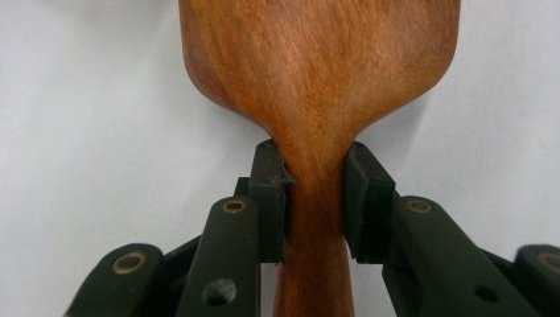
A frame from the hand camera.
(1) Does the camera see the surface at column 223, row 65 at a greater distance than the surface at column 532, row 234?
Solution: no
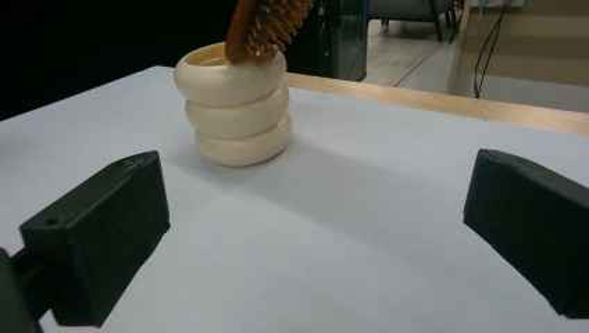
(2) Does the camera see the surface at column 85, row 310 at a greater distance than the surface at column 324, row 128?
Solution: no
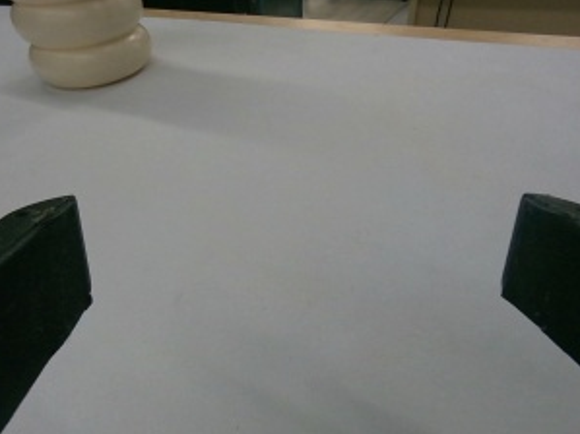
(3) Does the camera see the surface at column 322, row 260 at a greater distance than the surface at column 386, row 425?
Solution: yes
